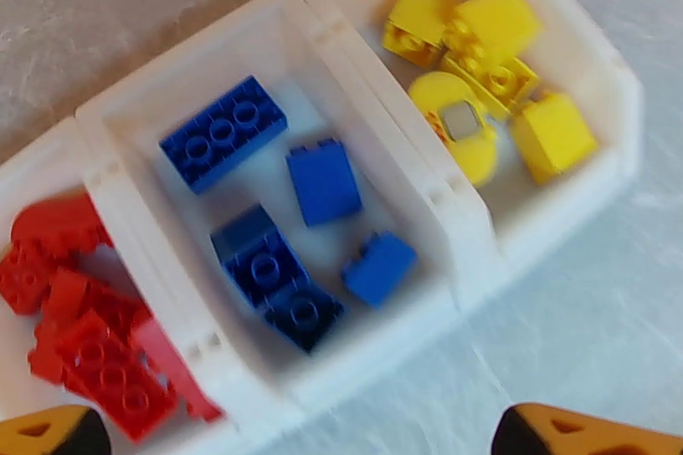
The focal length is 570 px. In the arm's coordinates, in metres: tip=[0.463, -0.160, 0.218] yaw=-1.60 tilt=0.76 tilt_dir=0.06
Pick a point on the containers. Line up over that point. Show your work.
Containers: pixel (354, 365)
Where the gripper would land: (291, 345)
Error right in the image ~ 0.030 m
Error up in the image ~ -0.008 m
Image right, in the arm's axes = (cos(yaw), sin(yaw)) = (cos(-1.60), sin(-1.60)) = (-0.029, -1.000)
Image up, in the arm's axes = (-sin(yaw), cos(yaw)) = (1.000, -0.029)
Move = error right * image right + error up * image up = 0.030 * (-0.029, -1.000) + (-0.008) * (1.000, -0.029) = (-0.009, -0.030) m
Target = tip + move = (0.463, -0.160) + (-0.009, -0.030) = (0.454, -0.190) m
Length of the move = sqrt((-0.009)**2 + (-0.030)**2) = 0.031 m
Lined up before the move (within 0.02 m)? 0.031 >= 0.02, so no
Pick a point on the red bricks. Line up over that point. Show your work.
Red bricks: pixel (105, 354)
Where the gripper would land: (291, 345)
Error right in the image ~ -0.092 m
Error up in the image ~ -0.005 m
Image right, in the arm's axes = (cos(yaw), sin(yaw)) = (cos(-1.60), sin(-1.60)) = (-0.029, -1.000)
Image up, in the arm's axes = (-sin(yaw), cos(yaw)) = (1.000, -0.029)
Move = error right * image right + error up * image up = -0.092 * (-0.029, -1.000) + (-0.005) * (1.000, -0.029) = (-0.002, 0.092) m
Target = tip + move = (0.463, -0.160) + (-0.002, 0.092) = (0.461, -0.068) m
Length of the move = sqrt((-0.002)**2 + 0.092**2) = 0.092 m
Lined up before the move (within 0.02 m)? 0.092 >= 0.02, so no
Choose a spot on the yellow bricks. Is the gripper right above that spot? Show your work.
Yellow bricks: pixel (490, 61)
Where the gripper would land: (291, 345)
Error right in the image ~ 0.112 m
Error up in the image ~ 0.145 m
Image right, in the arm's axes = (cos(yaw), sin(yaw)) = (cos(-1.60), sin(-1.60)) = (-0.029, -1.000)
Image up, in the arm's axes = (-sin(yaw), cos(yaw)) = (1.000, -0.029)
Move = error right * image right + error up * image up = 0.112 * (-0.029, -1.000) + 0.145 * (1.000, -0.029) = (0.142, -0.116) m
Target = tip + move = (0.463, -0.160) + (0.142, -0.116) = (0.605, -0.276) m
Length of the move = sqrt(0.142**2 + (-0.116)**2) = 0.183 m
Lined up (within 0.02 m)? 0.183 >= 0.02, so no
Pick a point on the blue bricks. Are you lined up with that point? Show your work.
Blue bricks: pixel (227, 136)
Where the gripper would land: (291, 345)
Error right in the image ~ -0.033 m
Error up in the image ~ 0.113 m
Image right, in the arm's axes = (cos(yaw), sin(yaw)) = (cos(-1.60), sin(-1.60)) = (-0.029, -1.000)
Image up, in the arm's axes = (-sin(yaw), cos(yaw)) = (1.000, -0.029)
Move = error right * image right + error up * image up = -0.033 * (-0.029, -1.000) + 0.113 * (1.000, -0.029) = (0.114, 0.030) m
Target = tip + move = (0.463, -0.160) + (0.114, 0.030) = (0.577, -0.130) m
Length of the move = sqrt(0.114**2 + 0.030**2) = 0.118 m
Lined up (within 0.02 m)? 0.118 >= 0.02, so no
